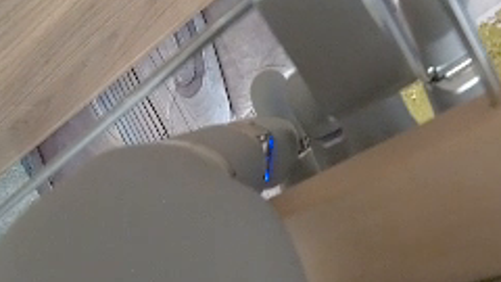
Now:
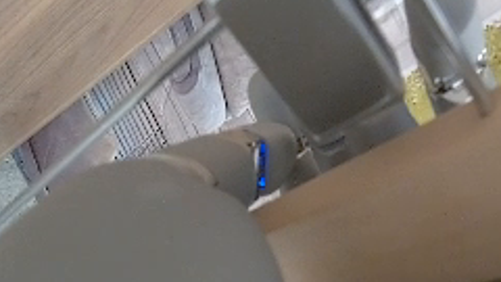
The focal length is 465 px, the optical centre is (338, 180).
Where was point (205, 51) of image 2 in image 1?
[209, 54]
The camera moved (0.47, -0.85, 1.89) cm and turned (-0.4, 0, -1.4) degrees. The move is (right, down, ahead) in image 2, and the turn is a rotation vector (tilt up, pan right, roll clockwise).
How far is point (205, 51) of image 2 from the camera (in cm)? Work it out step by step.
Same point in image 1: (209, 54)
Lens distortion: small, but non-square pixels can throw off triangulation
Depth by eye ~ 59.5 cm
